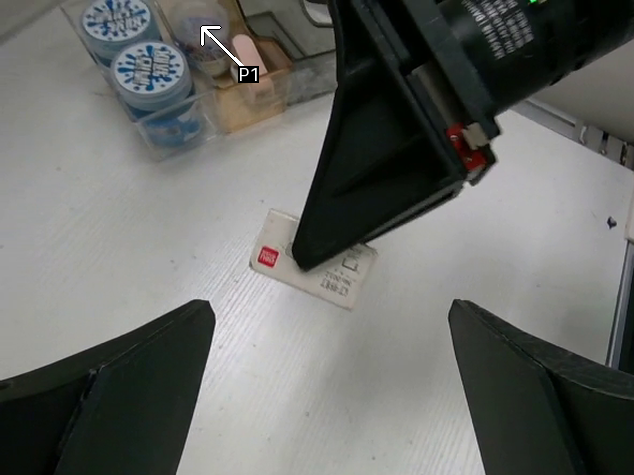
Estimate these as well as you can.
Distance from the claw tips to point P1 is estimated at 40 cm.
